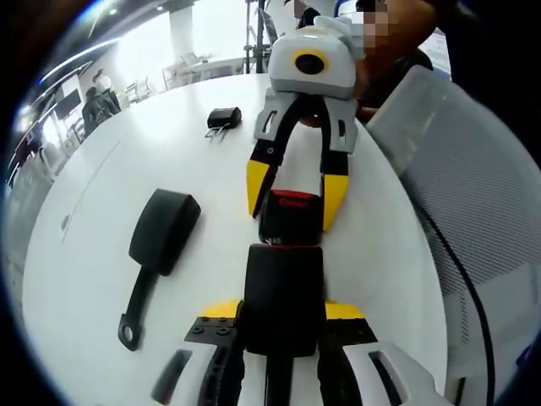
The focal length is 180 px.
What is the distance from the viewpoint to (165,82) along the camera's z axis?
8.233ft

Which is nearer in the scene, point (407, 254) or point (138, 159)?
point (407, 254)

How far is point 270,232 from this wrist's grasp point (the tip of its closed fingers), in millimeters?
53

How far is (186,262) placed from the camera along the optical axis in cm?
14.2

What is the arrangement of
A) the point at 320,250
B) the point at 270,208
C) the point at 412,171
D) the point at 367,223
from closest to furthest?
1. the point at 320,250
2. the point at 270,208
3. the point at 367,223
4. the point at 412,171

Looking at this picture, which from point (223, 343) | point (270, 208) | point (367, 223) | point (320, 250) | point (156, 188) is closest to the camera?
point (223, 343)

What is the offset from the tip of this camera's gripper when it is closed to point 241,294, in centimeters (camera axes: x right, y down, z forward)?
(-3.4, 0.3, 1.5)

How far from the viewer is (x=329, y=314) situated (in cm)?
8.5

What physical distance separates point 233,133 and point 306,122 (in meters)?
0.12

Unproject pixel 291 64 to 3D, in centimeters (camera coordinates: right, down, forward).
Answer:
(1.0, -12.7, 11.0)

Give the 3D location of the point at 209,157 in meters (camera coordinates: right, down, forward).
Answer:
(-0.095, -0.080, 0.220)

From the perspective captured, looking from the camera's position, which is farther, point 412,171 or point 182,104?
point 182,104

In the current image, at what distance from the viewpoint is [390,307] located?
12.1 cm

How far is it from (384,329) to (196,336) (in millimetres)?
142

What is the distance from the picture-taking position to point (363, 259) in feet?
0.48

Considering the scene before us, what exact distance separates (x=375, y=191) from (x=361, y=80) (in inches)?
5.15

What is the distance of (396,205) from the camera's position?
182mm

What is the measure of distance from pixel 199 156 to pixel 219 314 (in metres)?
0.21

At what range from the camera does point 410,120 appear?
21.5 centimetres

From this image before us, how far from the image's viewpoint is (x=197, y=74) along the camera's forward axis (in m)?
1.51

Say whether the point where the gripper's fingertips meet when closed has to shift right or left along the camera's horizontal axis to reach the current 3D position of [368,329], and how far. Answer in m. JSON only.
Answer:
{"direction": "right", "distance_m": 0.040}

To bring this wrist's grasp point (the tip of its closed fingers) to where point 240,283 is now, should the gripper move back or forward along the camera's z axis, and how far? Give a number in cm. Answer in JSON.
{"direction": "forward", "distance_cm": 2.0}

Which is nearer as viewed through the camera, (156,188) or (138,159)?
(156,188)

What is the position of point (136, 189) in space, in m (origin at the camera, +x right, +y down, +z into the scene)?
(-0.201, -0.039, 0.192)

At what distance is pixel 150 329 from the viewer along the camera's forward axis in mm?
104

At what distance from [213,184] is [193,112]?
26.4cm
